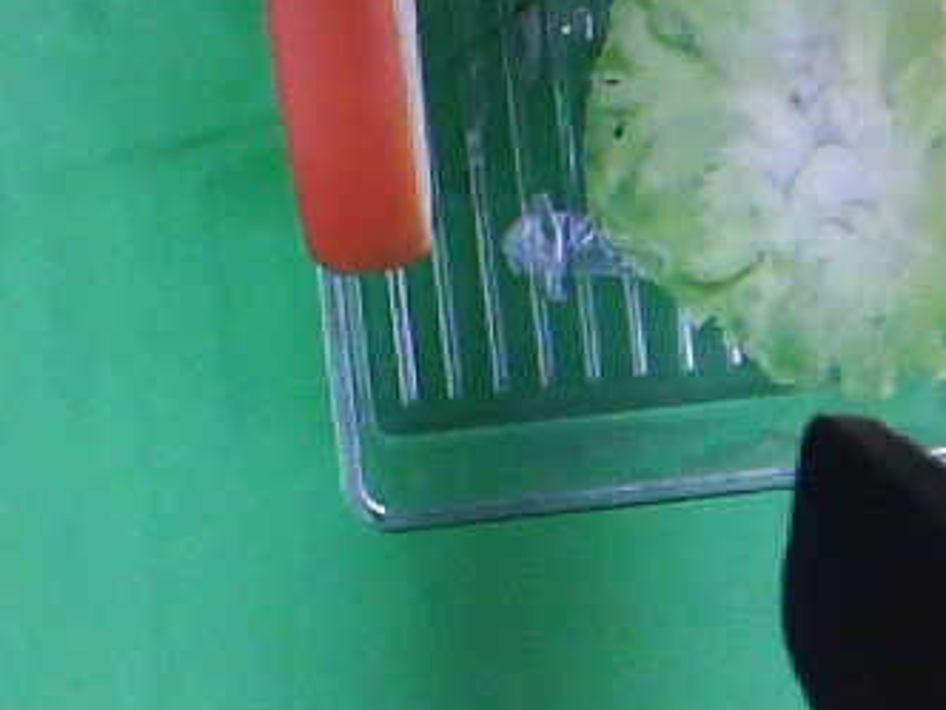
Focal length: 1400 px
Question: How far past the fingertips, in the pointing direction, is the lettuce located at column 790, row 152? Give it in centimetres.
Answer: ~20.0 centimetres

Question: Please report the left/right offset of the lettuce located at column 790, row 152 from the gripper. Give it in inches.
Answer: right: 4.2 inches

